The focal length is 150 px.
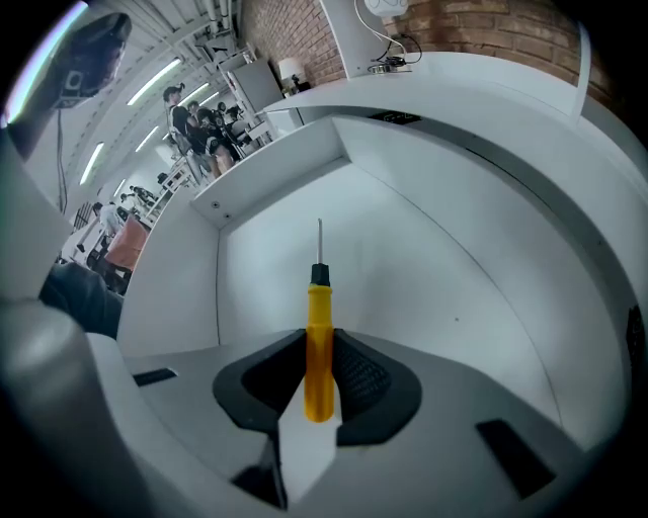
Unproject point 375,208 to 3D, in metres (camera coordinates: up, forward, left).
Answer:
(0.062, 0.178, -0.063)

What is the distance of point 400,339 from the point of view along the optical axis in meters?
0.114

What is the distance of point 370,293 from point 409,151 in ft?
0.476

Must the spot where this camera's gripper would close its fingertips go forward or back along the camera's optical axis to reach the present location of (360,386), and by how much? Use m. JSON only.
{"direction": "back", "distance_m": 0.038}

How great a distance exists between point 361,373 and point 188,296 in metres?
0.214

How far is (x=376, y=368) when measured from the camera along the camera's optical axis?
0.061m

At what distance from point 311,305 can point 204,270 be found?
0.664 feet

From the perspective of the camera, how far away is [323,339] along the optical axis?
3.98 inches

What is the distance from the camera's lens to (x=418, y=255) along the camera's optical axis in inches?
5.44

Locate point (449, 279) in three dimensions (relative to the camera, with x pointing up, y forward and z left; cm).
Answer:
(-1.9, 11.9, -11.7)

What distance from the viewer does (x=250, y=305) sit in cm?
17.7

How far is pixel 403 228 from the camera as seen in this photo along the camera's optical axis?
15.5cm

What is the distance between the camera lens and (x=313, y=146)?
22.4 centimetres

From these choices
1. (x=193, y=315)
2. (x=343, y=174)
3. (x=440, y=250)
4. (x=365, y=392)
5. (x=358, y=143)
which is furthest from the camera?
(x=343, y=174)

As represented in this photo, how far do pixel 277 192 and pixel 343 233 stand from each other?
0.162 metres

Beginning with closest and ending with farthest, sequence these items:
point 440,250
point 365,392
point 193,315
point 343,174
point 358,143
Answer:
point 365,392, point 440,250, point 193,315, point 358,143, point 343,174

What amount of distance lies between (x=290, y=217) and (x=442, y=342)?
0.768 feet

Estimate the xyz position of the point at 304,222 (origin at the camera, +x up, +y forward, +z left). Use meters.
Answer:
(0.051, 0.206, 0.027)

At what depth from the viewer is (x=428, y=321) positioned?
11.2 centimetres

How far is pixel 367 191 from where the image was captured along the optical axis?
194mm

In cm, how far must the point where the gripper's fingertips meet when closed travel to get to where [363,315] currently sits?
5.2

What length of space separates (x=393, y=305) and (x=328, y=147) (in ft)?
0.870

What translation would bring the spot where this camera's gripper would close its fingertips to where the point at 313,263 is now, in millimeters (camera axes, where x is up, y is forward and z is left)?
(48, 67, 5)

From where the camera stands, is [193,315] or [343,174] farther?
[343,174]

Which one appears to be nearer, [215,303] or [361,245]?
[361,245]

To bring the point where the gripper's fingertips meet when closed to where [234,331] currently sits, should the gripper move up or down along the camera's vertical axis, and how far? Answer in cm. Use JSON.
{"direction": "down", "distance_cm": 4.0}

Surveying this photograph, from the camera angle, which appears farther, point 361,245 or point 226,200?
point 226,200
